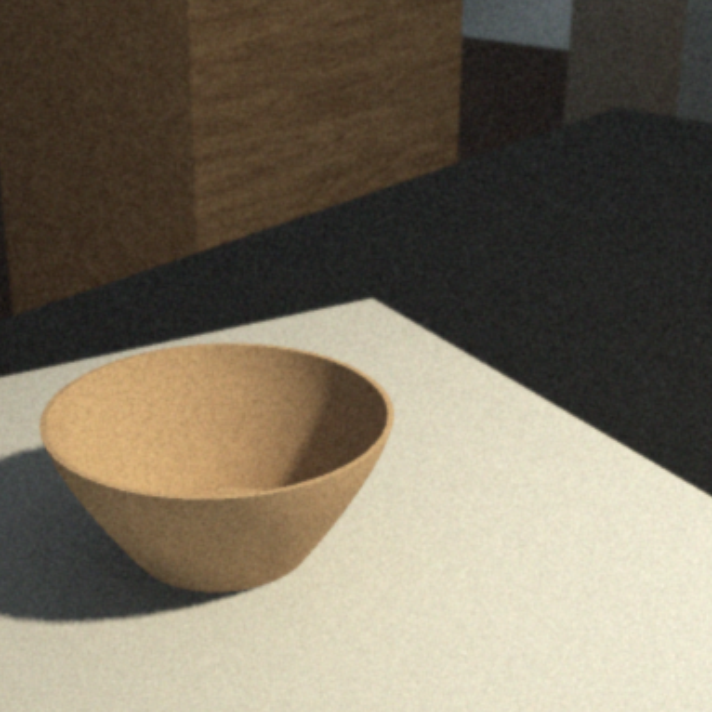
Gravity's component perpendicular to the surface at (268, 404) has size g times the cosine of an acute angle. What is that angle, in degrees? 62 degrees
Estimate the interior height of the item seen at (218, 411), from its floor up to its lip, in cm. 4.7 cm
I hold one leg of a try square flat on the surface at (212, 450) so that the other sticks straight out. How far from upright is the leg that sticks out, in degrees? 57 degrees
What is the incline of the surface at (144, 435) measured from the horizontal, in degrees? 60 degrees
